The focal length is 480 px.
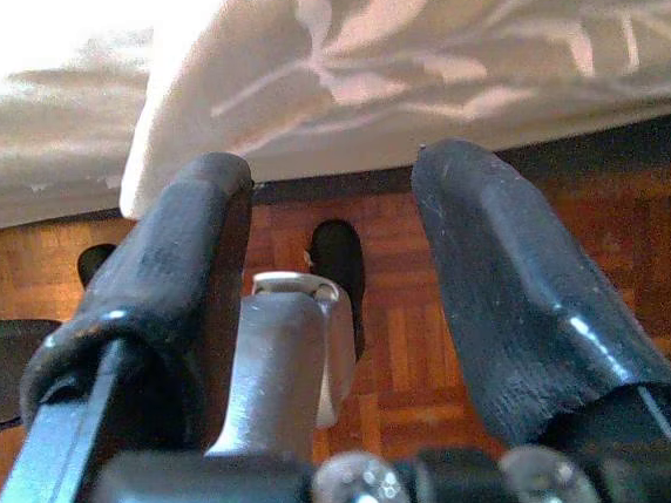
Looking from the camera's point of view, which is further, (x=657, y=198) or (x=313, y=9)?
(x=657, y=198)

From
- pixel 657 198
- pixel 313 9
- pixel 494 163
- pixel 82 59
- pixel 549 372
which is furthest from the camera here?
pixel 657 198

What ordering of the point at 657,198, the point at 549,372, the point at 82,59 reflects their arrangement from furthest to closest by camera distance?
1. the point at 657,198
2. the point at 82,59
3. the point at 549,372

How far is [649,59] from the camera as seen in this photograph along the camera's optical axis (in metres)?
0.212

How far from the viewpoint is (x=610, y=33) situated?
0.197 meters

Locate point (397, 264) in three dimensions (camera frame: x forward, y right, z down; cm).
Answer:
(70.0, 8.9, 1.8)

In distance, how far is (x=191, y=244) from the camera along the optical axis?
6.2cm

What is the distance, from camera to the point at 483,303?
6.8 cm

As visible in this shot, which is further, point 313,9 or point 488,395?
point 313,9

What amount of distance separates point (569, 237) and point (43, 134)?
241mm

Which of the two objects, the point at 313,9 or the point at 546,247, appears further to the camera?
the point at 313,9

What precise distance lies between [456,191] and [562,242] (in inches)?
0.75

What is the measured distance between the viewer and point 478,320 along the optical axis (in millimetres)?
70

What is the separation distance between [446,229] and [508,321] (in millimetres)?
24

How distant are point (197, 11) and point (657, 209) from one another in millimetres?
784

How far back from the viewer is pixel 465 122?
239mm

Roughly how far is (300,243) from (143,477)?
2.143ft

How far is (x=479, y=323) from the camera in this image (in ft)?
0.229

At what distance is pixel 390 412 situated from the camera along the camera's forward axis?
746 millimetres

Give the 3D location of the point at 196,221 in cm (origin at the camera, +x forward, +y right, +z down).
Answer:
(6.6, -1.9, -0.4)

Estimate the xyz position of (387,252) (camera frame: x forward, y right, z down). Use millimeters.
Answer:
(696, 75, 1)

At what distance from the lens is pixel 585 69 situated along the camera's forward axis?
0.694ft
